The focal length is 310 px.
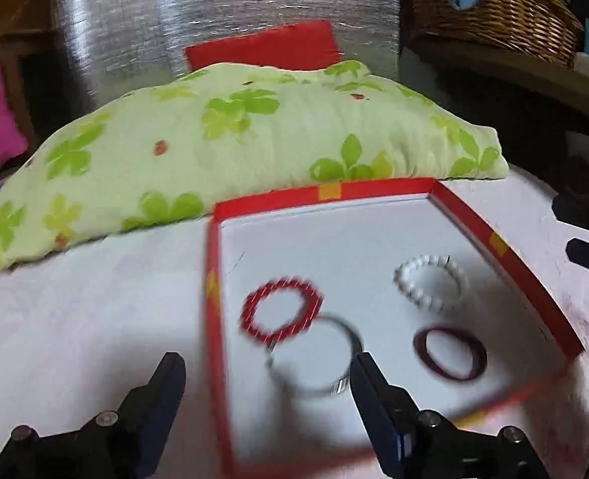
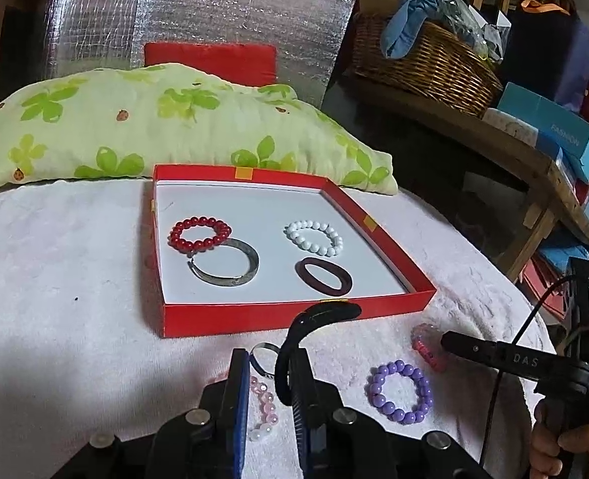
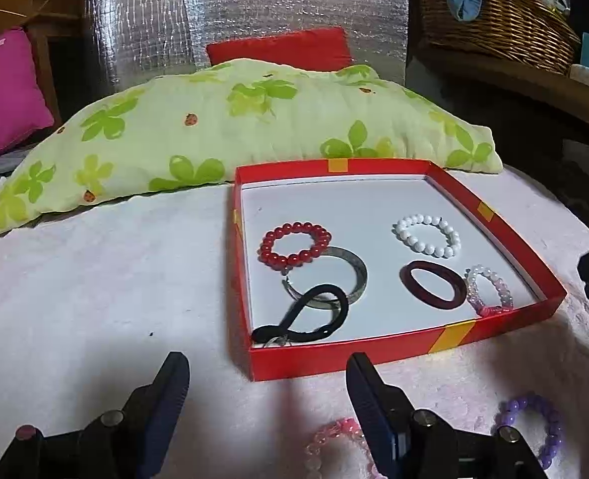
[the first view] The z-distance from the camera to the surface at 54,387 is 167 millimetres.
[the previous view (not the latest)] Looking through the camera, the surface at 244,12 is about 796 millimetres away.
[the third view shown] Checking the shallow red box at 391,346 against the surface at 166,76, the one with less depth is the shallow red box at 391,346.
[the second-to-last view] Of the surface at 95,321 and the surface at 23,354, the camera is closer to the surface at 23,354.
